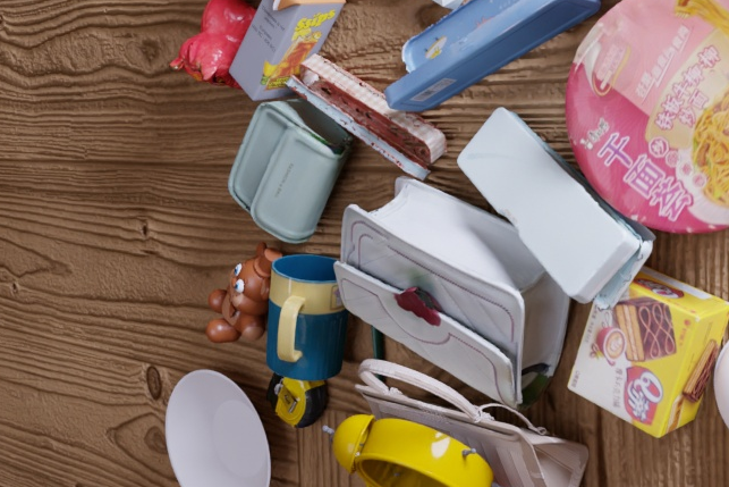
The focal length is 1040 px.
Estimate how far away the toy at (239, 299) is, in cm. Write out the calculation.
Edges: (259, 243), (235, 342)
Physical size ≈ 10.7 cm
Size in pixels = √((259 − 235)² + (342 − 243)²) = 102 px
Depth = focal length × physical size ÷ size in pixels = 1040 × 10.7 ÷ 102 = 109.1 cm
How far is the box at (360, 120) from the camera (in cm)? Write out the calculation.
Edges: (301, 63), (435, 160)
Physical size ≈ 15.9 cm
Size in pixels = √((435 − 301)² + (160 − 63)²) = 165 px
Depth = focal length × physical size ÷ size in pixels = 1040 × 15.9 ÷ 165 = 100.2 cm
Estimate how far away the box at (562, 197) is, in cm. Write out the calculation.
Edges: (469, 142), (630, 282)
Physical size ≈ 17.1 cm
Size in pixels = √((630 − 469)² + (282 − 142)²) = 213 px
Depth = focal length × physical size ÷ size in pixels = 1040 × 17.1 ÷ 213 = 83.5 cm
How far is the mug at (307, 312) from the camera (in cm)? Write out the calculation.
Edges: (312, 254), (300, 380)
Physical size ≈ 12.5 cm
Size in pixels = √((312 − 300)² + (380 − 254)²) = 127 px
Depth = focal length × physical size ÷ size in pixels = 1040 × 12.5 ÷ 127 = 102.4 cm
